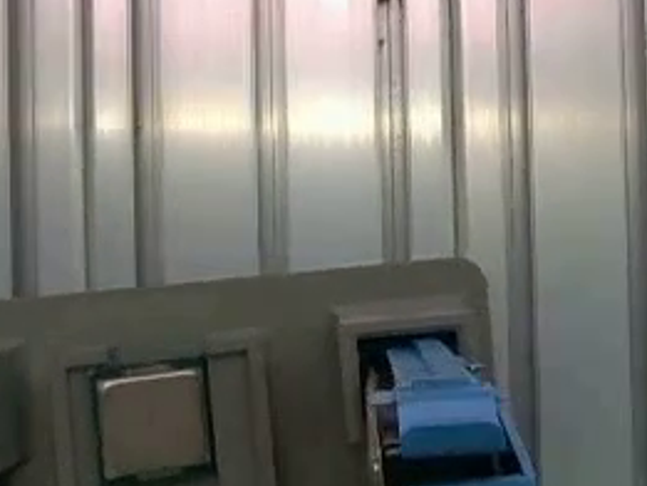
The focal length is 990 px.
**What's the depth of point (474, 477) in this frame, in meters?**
0.159 meters

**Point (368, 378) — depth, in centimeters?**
27.2 centimeters

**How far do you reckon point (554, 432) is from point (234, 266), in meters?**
0.116 meters

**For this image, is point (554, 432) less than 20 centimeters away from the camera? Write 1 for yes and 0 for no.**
0

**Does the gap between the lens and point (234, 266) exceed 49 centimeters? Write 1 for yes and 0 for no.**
0

